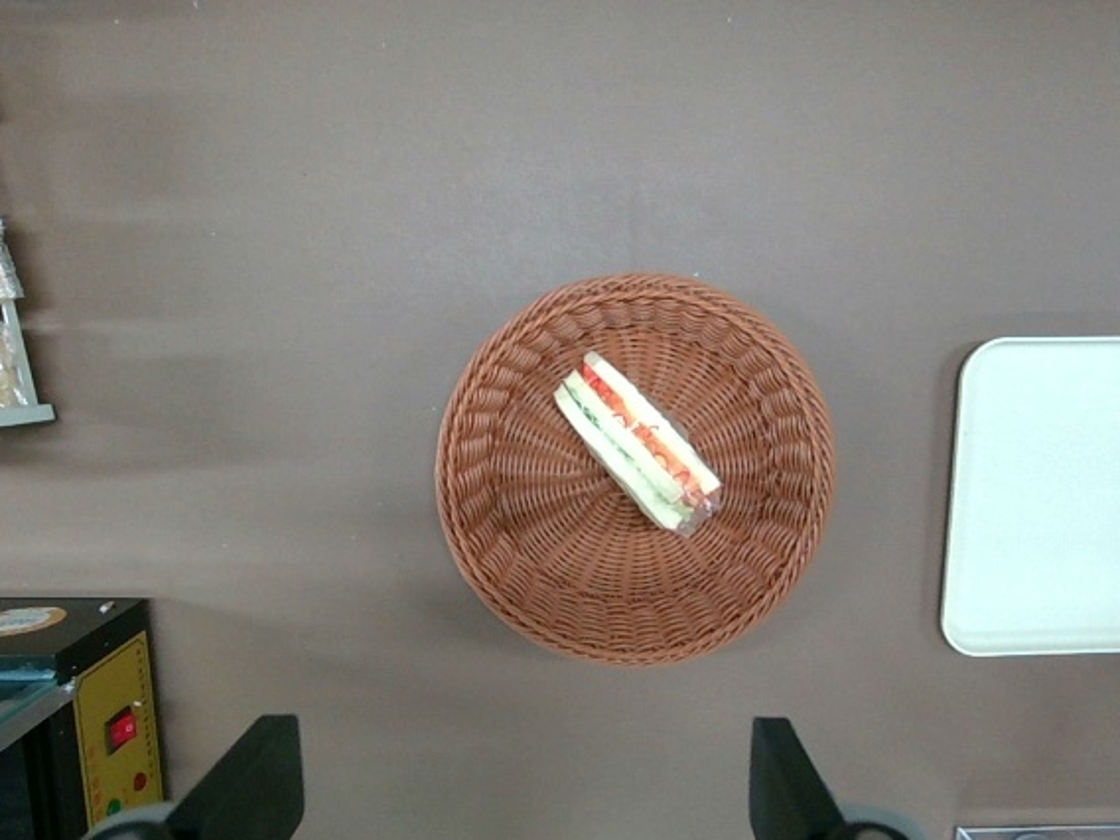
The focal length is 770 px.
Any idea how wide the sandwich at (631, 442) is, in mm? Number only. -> 53
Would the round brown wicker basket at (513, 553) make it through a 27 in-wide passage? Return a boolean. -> true
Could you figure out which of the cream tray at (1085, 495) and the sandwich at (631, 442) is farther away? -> cream tray
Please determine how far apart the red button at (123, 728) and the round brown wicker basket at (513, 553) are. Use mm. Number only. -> 326
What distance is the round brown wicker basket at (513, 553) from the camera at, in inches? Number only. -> 23.9
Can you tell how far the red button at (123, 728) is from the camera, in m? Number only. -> 0.581
